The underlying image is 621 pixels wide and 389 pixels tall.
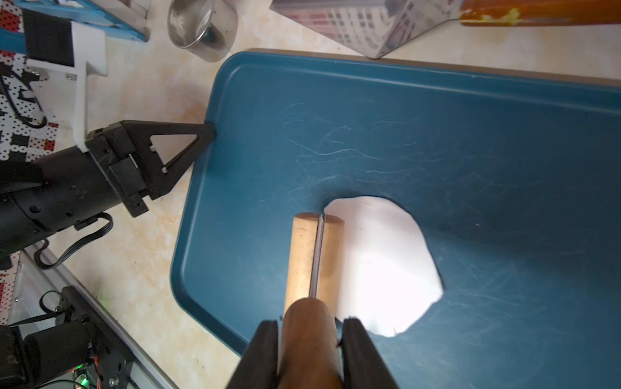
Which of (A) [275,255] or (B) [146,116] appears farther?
(B) [146,116]

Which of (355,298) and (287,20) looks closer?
(355,298)

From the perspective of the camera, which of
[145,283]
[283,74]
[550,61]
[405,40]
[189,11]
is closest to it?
[550,61]

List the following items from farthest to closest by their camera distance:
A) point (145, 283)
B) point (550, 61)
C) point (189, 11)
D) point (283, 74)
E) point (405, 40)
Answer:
point (145, 283)
point (189, 11)
point (283, 74)
point (405, 40)
point (550, 61)

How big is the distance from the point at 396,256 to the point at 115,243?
14.98 inches

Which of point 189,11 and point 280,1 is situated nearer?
point 280,1

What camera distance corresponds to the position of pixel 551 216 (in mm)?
152

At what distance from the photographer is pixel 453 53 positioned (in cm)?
18.3

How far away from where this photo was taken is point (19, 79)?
440 millimetres

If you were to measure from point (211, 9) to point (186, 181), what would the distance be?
173mm

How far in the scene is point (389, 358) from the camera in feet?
0.61

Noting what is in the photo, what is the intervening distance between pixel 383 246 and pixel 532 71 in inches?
5.70

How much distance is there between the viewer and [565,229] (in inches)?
5.88

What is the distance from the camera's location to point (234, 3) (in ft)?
0.90

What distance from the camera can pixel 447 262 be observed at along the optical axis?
0.569 feet

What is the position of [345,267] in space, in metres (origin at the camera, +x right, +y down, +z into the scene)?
(0.028, 0.055, 0.198)

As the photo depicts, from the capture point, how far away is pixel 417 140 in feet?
0.61

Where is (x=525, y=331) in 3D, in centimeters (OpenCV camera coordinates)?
(13.4, 8.0, 15.4)

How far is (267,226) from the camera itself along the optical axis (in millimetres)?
235

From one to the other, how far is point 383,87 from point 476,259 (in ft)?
0.44

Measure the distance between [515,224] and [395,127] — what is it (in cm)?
9.9

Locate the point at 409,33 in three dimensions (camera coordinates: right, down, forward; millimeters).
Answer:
(77, -117, 196)

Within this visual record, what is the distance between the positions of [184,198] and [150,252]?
0.291 ft
